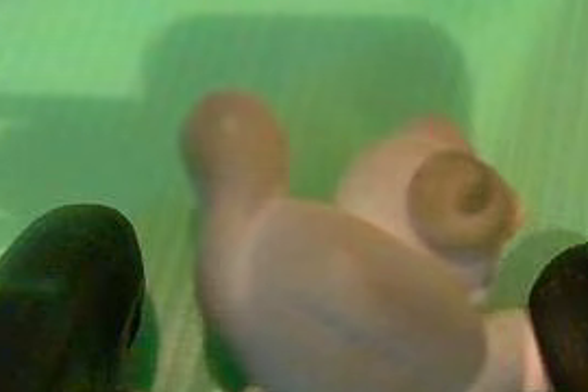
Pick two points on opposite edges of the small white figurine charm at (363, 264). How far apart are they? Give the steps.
Real span ≈ 3.5 cm
Opposite edges: (199, 283), (500, 250)
Apparent span = √((500 − 199)² + (283 − 250)²) = 303 px
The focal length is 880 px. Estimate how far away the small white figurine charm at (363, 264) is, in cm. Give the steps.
Distance from the camera = focal length × real span / apparent span = 880 × 3.5 / 303 = 10.2 cm
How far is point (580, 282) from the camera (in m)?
0.09
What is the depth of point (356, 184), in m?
0.11
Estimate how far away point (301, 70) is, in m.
0.13
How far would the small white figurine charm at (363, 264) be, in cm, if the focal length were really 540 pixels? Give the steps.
Distance from the camera = focal length × real span / apparent span = 540 × 3.5 / 303 = 6.2 cm
